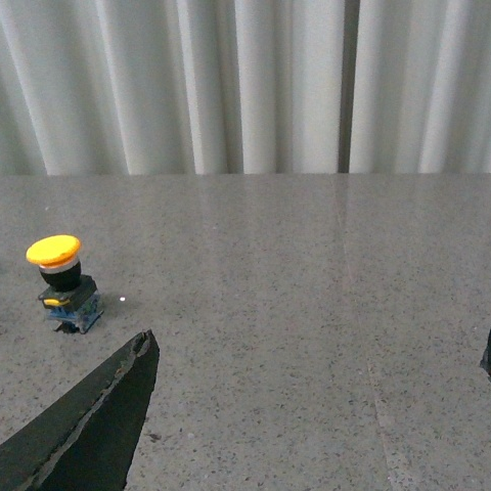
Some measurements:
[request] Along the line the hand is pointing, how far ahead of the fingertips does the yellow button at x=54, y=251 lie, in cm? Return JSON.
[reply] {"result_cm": 19}
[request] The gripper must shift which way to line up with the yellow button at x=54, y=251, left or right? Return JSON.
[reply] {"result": "left"}
